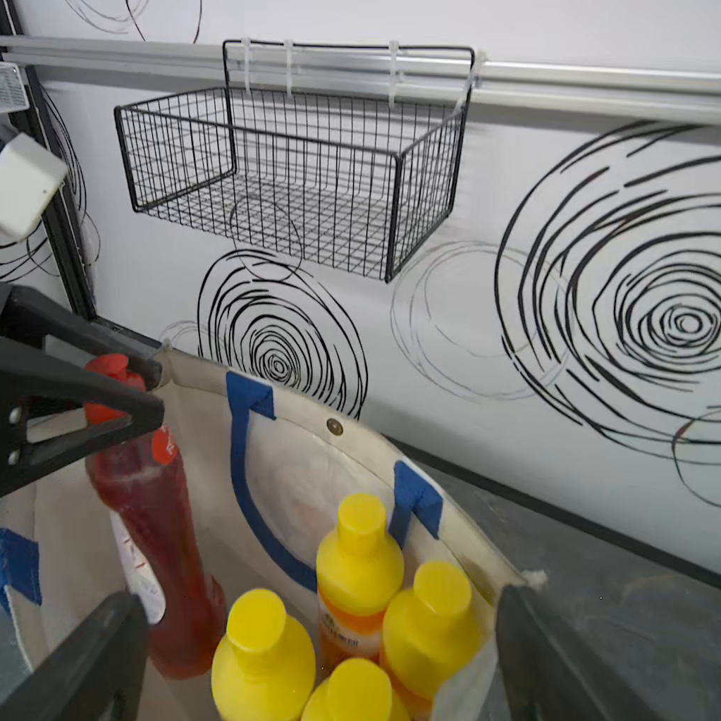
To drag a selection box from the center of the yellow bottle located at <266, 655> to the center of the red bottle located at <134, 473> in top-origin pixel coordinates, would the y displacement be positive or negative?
negative

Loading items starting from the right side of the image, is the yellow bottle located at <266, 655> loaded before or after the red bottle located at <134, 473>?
before

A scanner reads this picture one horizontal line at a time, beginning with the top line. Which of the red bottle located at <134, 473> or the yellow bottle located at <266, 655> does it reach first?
the red bottle

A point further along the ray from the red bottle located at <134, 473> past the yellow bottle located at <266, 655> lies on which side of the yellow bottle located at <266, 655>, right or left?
right

